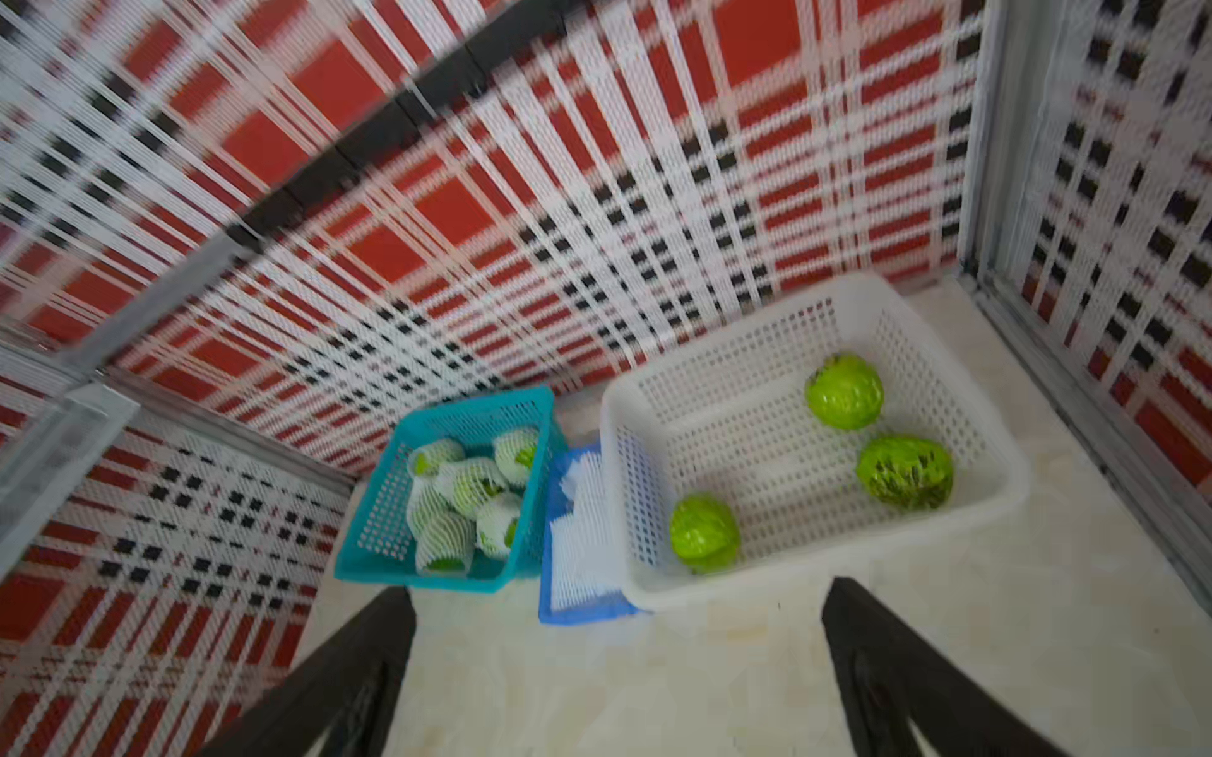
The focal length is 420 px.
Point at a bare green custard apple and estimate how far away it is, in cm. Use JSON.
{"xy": [906, 469], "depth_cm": 37.1}
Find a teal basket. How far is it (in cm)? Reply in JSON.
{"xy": [376, 556], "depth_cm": 67.7}
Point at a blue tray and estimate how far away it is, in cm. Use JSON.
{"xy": [612, 605], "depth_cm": 44.9}
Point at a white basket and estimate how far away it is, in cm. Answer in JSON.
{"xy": [709, 421], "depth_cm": 57.1}
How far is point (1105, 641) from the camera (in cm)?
31.8
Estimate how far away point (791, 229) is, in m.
0.552
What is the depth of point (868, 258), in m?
0.586
